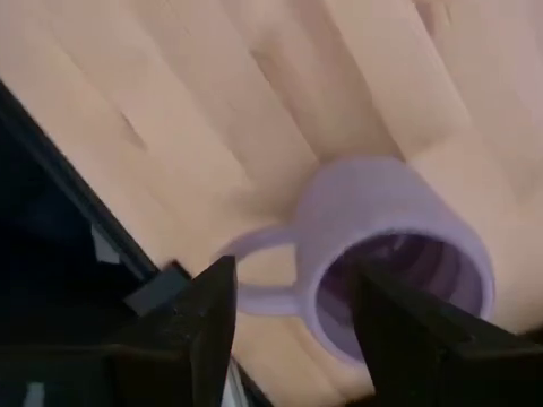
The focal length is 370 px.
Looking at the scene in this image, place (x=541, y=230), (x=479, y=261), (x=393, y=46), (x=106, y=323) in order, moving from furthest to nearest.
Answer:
(x=106, y=323) → (x=541, y=230) → (x=393, y=46) → (x=479, y=261)

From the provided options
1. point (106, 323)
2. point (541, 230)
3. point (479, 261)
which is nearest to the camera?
point (479, 261)

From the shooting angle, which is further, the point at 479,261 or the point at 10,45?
the point at 10,45

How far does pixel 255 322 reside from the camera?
28.8cm

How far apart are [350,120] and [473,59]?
76 millimetres

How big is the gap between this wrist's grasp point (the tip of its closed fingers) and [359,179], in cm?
9.9

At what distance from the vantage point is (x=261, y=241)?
23.6cm

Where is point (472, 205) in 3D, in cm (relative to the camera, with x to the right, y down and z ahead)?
(13.1, 0.1, 24.3)

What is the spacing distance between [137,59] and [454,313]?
0.750ft

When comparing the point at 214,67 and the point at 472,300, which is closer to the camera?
the point at 472,300

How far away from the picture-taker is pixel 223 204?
25.7 cm

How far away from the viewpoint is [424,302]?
0.07 meters

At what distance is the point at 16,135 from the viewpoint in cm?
25.4

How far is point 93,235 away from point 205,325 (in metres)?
0.24

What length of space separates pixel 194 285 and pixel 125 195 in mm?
201

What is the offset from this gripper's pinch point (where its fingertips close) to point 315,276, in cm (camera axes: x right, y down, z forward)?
(1.0, 1.1, 4.1)

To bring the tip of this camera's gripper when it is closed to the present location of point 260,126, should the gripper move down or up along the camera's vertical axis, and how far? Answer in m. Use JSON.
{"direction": "up", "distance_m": 0.069}

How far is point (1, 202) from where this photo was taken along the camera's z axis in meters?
0.27

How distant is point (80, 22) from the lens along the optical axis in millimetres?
224

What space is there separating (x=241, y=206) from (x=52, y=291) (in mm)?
176

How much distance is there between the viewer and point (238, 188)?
0.828 ft

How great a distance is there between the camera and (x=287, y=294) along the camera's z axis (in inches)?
6.56

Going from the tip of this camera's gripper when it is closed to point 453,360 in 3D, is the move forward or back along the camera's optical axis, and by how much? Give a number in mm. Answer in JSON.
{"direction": "back", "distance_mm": 51}

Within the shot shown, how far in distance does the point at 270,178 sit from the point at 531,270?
190 millimetres

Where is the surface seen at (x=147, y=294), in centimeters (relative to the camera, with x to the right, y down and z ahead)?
(-9.5, 7.0, 27.8)

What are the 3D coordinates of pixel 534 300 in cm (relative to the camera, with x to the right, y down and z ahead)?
(18.6, 6.8, 26.2)

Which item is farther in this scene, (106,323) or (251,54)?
(106,323)
